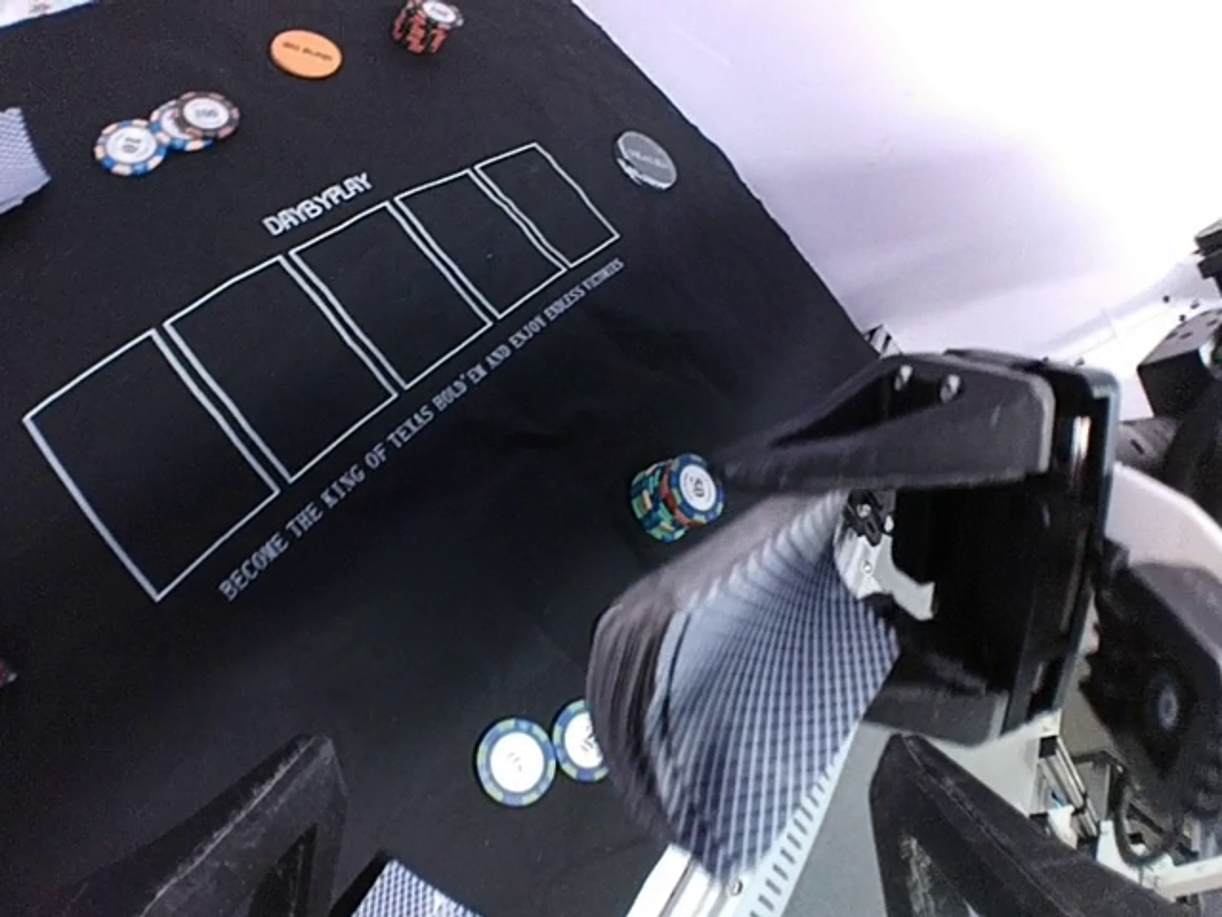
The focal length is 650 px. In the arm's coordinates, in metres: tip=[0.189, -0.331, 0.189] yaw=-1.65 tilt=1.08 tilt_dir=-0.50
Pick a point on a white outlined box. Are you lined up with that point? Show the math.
White outlined box: pixel (155, 526)
Going straight down, the gripper lands at: (331, 758)
Offset right in the image ≈ -0.084 m
Offset up in the image ≈ 0.077 m
Image right, in the arm's axes = (cos(yaw), sin(yaw)) = (cos(-1.65), sin(-1.65)) = (-0.079, -0.997)
Image up, in the arm's axes = (-sin(yaw), cos(yaw)) = (0.997, -0.079)
Move = offset right * image right + offset up * image up = -0.084 * (-0.079, -0.997) + 0.077 * (0.997, -0.079) = (0.083, 0.078) m
Target = tip + move = (0.189, -0.331) + (0.083, 0.078) = (0.272, -0.253) m
Length of the move = sqrt(0.083^2 + 0.078^2) = 0.114 m
Lined up (within 0.02 m)? 0.114 >= 0.02, so no
